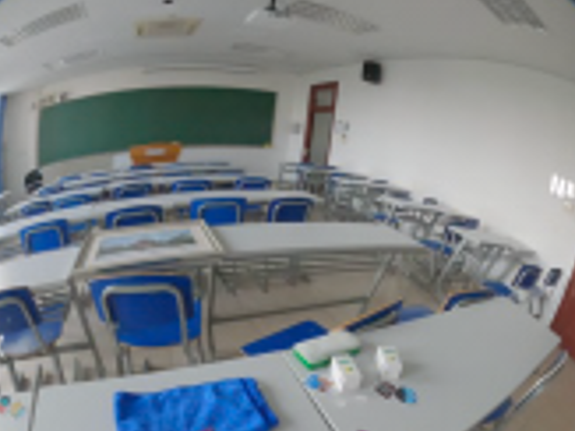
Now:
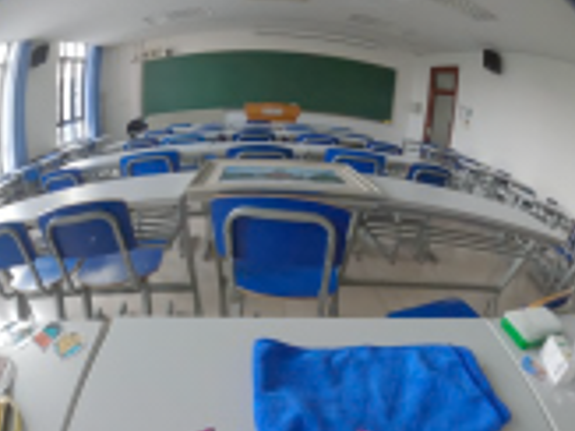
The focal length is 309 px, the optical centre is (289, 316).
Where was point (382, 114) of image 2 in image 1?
[262, 139]
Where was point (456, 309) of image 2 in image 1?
[304, 330]
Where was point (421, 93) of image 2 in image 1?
[301, 113]
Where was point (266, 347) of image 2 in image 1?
[120, 397]
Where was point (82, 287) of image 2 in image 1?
[6, 357]
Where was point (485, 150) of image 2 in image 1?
[363, 160]
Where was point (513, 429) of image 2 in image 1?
[285, 428]
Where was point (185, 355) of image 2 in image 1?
[81, 406]
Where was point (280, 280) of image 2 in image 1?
[153, 333]
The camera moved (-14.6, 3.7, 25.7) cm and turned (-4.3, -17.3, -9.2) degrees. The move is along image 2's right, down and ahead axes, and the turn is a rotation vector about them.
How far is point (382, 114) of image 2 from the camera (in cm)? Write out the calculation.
In image 1: (262, 139)
Lens distortion: too large to triangulate
Depth ~ 559.1 cm
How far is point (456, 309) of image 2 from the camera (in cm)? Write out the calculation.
In image 1: (304, 330)
Lens distortion: too large to triangulate
Depth ~ 105.2 cm
